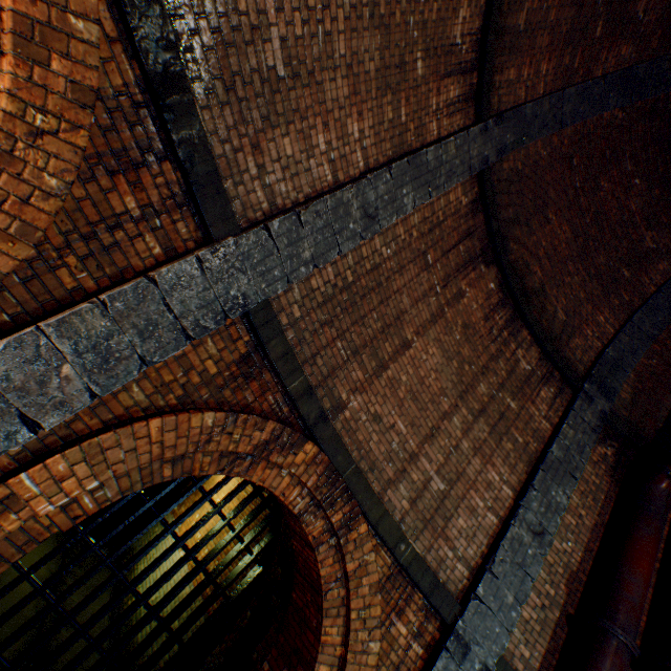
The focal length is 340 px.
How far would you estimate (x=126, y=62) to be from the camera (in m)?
2.23

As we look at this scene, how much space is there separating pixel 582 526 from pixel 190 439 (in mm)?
6365

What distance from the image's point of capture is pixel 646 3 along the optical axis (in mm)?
6258

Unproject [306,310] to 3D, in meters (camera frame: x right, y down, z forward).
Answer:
(-0.34, -0.29, 3.96)

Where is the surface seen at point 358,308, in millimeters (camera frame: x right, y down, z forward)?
(301, -356, 4473)

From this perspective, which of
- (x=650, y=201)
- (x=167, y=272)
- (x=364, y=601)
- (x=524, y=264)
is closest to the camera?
(x=167, y=272)

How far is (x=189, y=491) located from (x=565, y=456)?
659cm

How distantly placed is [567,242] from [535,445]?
15.5ft

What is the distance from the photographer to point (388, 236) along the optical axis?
4.68m

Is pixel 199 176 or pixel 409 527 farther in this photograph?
pixel 409 527

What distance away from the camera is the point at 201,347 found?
321 cm

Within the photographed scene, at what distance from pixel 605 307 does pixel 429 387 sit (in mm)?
5594

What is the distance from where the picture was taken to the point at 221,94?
2.73m

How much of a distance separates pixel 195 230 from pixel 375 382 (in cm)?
298

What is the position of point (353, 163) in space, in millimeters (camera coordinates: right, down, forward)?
(217, -2037, 3963)

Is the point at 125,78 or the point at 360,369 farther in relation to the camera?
the point at 360,369

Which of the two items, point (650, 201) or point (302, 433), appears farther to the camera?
point (650, 201)

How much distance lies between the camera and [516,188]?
676 cm

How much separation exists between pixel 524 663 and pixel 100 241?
6.89 m

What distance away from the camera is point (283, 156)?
130 inches

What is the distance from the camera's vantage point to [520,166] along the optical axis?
22.0ft

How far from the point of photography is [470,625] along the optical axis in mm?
4305

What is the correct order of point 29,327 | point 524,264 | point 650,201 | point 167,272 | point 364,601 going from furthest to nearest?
1. point 650,201
2. point 524,264
3. point 364,601
4. point 167,272
5. point 29,327
